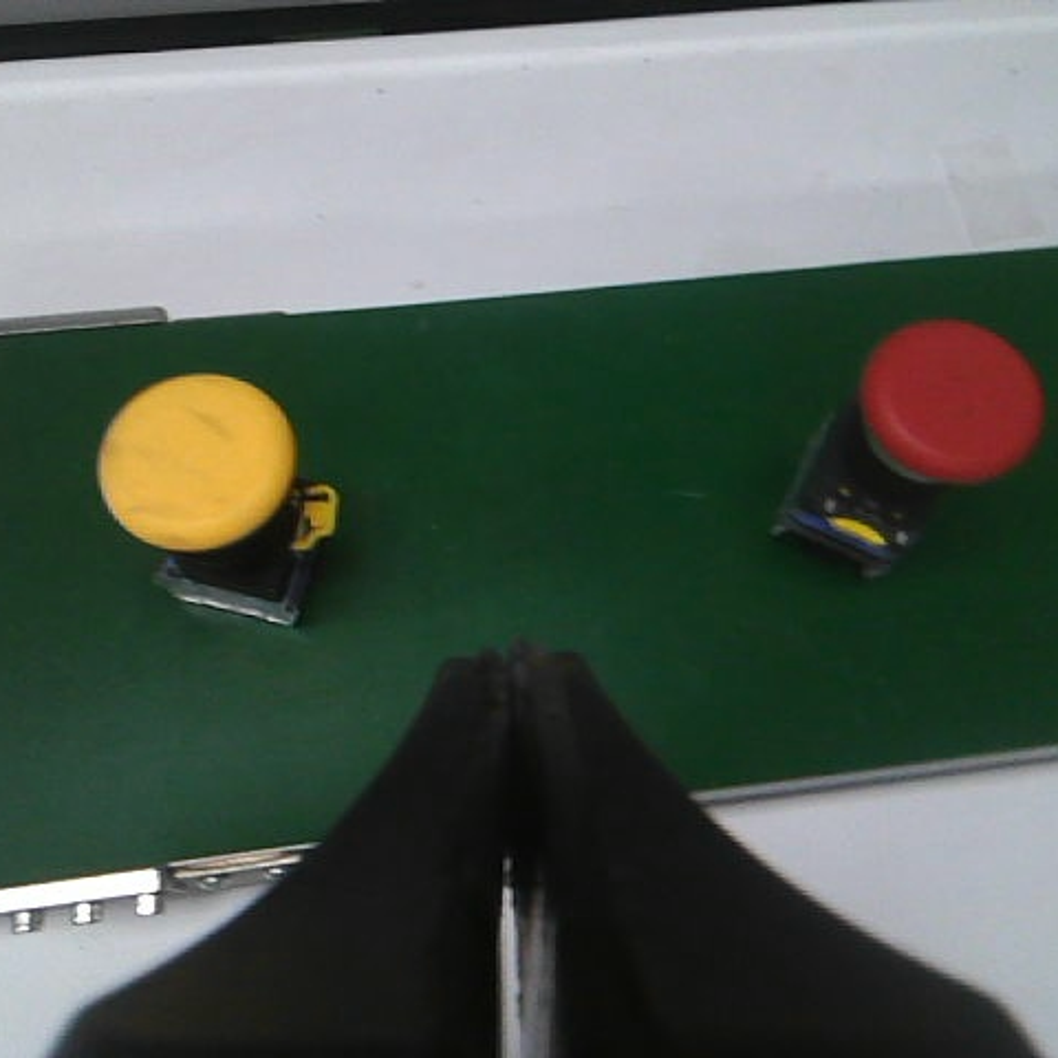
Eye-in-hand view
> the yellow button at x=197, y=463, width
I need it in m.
Something like 0.039 metres.
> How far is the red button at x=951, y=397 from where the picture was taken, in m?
About 0.235 metres from the camera.
